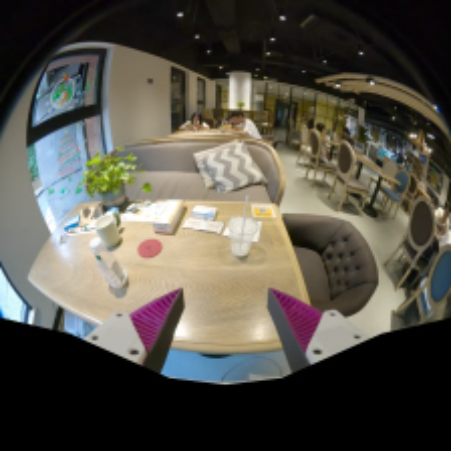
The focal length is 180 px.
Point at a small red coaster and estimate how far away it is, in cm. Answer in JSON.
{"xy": [149, 248], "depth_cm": 55.7}
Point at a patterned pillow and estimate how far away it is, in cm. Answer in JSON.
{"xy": [228, 166], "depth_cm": 133.9}
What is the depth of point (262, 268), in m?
0.508
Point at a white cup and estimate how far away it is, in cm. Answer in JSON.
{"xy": [242, 238], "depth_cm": 50.3}
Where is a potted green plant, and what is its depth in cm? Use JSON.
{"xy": [111, 178], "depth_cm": 63.8}
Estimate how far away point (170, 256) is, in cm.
53.5
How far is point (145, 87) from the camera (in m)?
1.908
